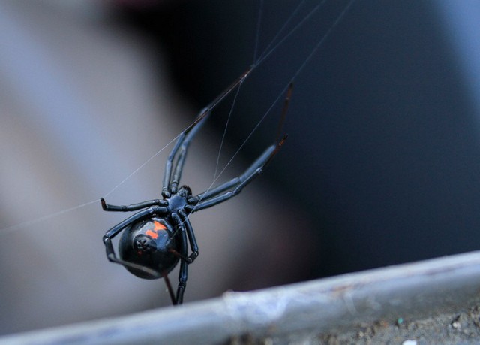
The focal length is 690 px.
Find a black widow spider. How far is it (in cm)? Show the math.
Position in the image: (172, 212)
Endpoints: (130, 270), (289, 88)
Size in the image = √((289 − 130)² + (270 − 88)²) = 242 px
True size ≈ 3.7 cm
Distance from the camera = focal length × true size / size in the image = 690 × 3.7 / 242 = 10.5 cm
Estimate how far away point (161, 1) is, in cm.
14.7
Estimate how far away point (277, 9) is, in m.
0.126
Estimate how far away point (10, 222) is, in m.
0.135
